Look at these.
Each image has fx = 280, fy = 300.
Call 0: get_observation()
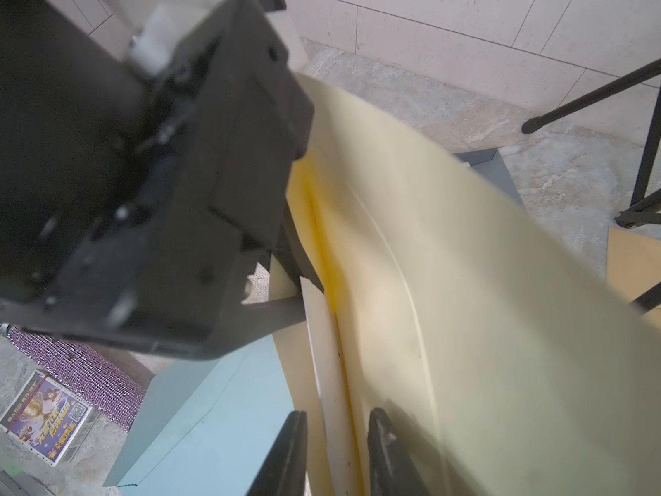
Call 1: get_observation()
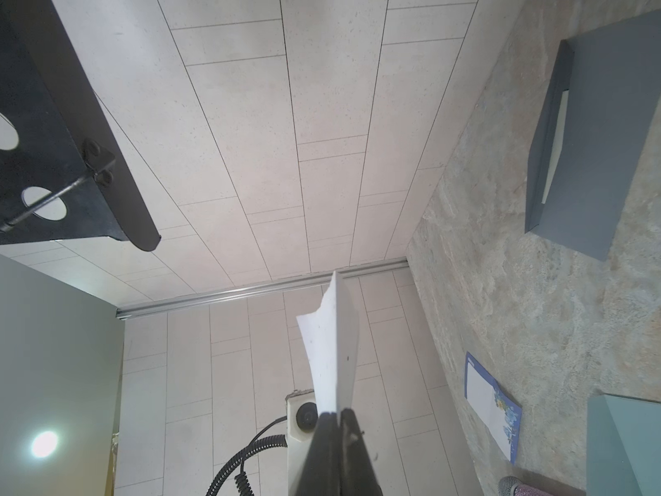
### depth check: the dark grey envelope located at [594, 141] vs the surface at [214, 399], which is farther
the surface at [214, 399]

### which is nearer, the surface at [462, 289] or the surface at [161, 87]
the surface at [161, 87]

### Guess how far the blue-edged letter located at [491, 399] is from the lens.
roughly 0.554 metres

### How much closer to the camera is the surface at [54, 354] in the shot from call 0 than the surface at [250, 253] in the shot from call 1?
0.456 metres

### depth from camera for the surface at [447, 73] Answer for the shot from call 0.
roughly 0.465 metres

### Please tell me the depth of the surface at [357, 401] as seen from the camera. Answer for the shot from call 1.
roughly 0.777 metres

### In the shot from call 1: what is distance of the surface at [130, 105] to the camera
roughly 0.396 metres

